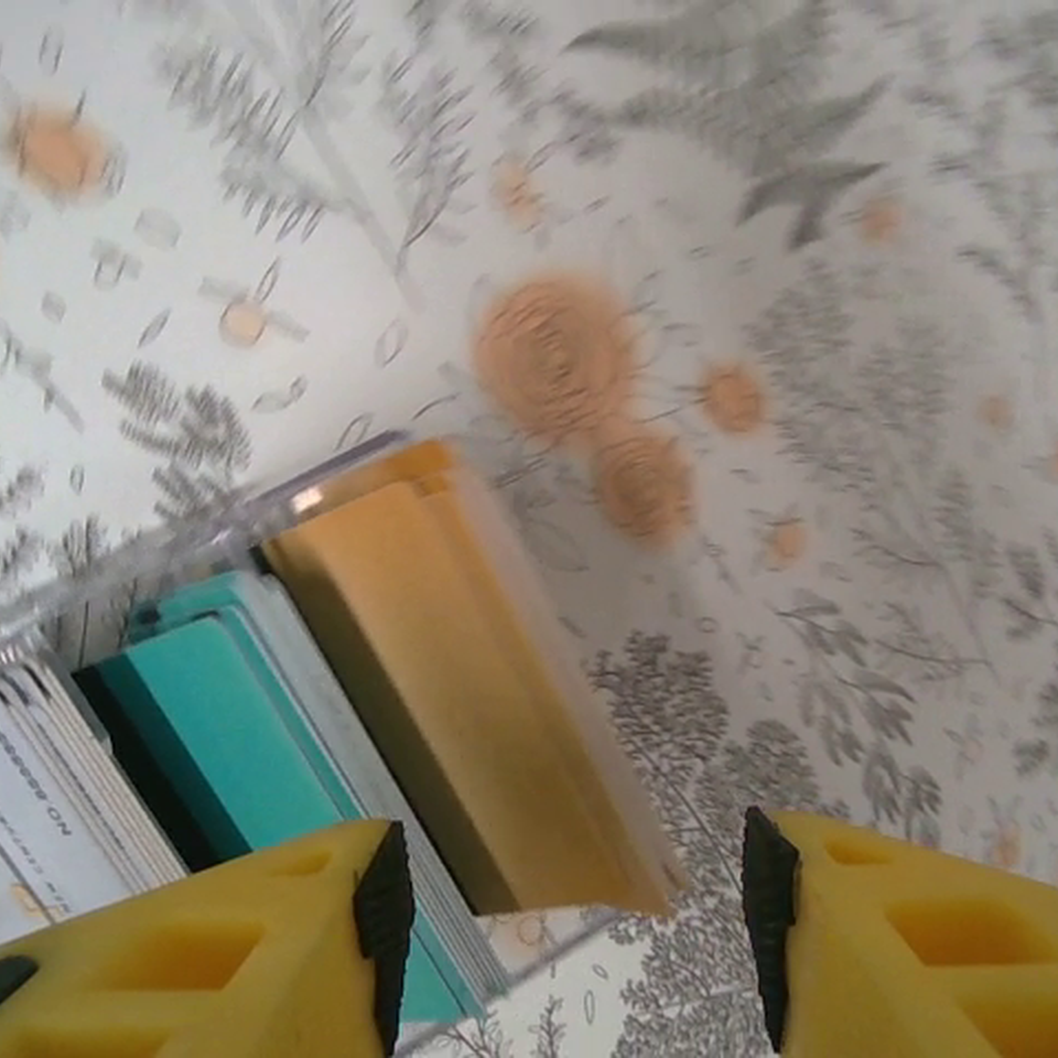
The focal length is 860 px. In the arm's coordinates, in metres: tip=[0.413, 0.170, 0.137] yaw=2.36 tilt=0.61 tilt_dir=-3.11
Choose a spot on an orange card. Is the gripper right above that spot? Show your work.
Orange card: at (455, 686)
Where the gripper would land: (412, 729)
Offset right in the image ≈ 0.005 m
Offset up in the image ≈ 0.009 m
Image right, in the arm's axes = (cos(yaw), sin(yaw)) = (cos(2.36), sin(2.36)) = (-0.710, 0.704)
Image up, in the arm's axes = (-sin(yaw), cos(yaw)) = (-0.704, -0.710)
Move = offset right × image right + offset up × image up = 0.005 × (-0.710, 0.704) + 0.009 × (-0.704, -0.710) = (-0.010, -0.003) m
Goal = tip + move = (0.413, 0.170) + (-0.010, -0.003) = (0.403, 0.167) m
Distance to move = √((-0.010)² + (-0.003)²) = 0.010 m
Lined up (within 0.02 m)? 0.010 < 0.02, so yes
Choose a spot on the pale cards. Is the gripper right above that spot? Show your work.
Pale cards: at (58, 772)
Where the gripper would land: (412, 729)
Offset right in the image ≈ -0.056 m
Offset up in the image ≈ -0.002 m
Image right, in the arm's axes = (cos(yaw), sin(yaw)) = (cos(2.36), sin(2.36)) = (-0.710, 0.704)
Image up, in the arm's axes = (-sin(yaw), cos(yaw)) = (-0.704, -0.710)
Move = offset right × image right + offset up × image up = -0.056 × (-0.710, 0.704) + (-0.002) × (-0.704, -0.710) = (0.041, -0.038) m
Goal = tip + move = (0.413, 0.170) + (0.041, -0.038) = (0.454, 0.132) m
Distance to move = √(0.041² + (-0.038)²) = 0.056 m
Lined up (within 0.02 m)? 0.056 ≥ 0.02, so no
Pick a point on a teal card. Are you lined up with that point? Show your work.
Teal card: at (234, 730)
Where the gripper would land: (412, 729)
Offset right in the image ≈ -0.030 m
Offset up in the image ≈ 0.003 m
Image right, in the arm's axes = (cos(yaw), sin(yaw)) = (cos(2.36), sin(2.36)) = (-0.710, 0.704)
Image up, in the arm's axes = (-sin(yaw), cos(yaw)) = (-0.704, -0.710)
Move = offset right × image right + offset up × image up = -0.030 × (-0.710, 0.704) + 0.003 × (-0.704, -0.710) = (0.019, -0.023) m
Goal = tip + move = (0.413, 0.170) + (0.019, -0.023) = (0.432, 0.147) m
Distance to move = √(0.019² + (-0.023)²) = 0.030 m
Lined up (within 0.02 m)? 0.030 ≥ 0.02, so no
